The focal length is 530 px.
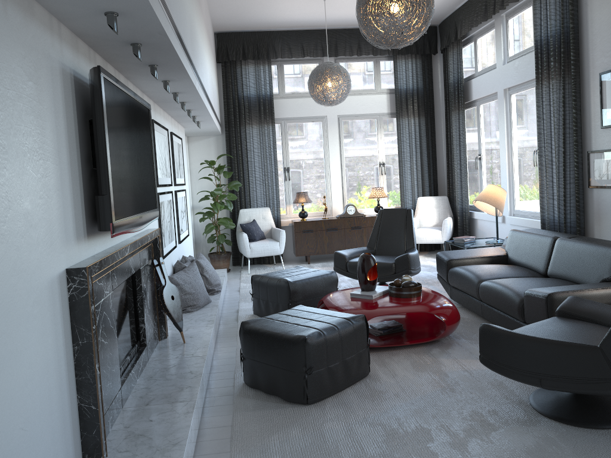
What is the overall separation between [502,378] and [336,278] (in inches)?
74.9

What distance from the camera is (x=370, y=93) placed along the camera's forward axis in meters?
7.76

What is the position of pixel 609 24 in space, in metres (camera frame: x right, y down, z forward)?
(2.48, -1.50, 4.32)

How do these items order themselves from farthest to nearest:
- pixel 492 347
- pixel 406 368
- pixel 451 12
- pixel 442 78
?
1. pixel 442 78
2. pixel 451 12
3. pixel 406 368
4. pixel 492 347

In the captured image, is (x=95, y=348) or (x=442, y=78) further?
(x=442, y=78)

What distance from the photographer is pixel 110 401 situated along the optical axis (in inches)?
92.5

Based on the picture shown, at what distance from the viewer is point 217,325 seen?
14.1 feet

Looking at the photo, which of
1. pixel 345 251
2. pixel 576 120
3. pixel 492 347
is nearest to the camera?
pixel 492 347

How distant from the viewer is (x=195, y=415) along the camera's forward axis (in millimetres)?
2485

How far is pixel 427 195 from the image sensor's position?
779 cm

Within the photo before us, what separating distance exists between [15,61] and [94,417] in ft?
4.34

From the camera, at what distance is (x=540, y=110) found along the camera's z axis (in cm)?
522

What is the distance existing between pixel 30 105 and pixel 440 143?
270 inches

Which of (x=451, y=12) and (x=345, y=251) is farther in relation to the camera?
(x=451, y=12)

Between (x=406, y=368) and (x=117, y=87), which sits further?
(x=406, y=368)

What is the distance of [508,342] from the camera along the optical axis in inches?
95.6

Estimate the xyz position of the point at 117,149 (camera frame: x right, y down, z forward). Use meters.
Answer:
(-0.87, -0.27, 2.44)

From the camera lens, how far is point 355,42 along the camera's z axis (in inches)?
297

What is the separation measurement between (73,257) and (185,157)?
14.2 feet

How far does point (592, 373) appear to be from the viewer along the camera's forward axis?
221 centimetres

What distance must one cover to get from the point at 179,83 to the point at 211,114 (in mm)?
1889

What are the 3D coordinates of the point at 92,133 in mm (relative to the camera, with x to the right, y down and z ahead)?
(-990, -344, 2460)

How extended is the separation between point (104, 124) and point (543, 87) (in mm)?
4378
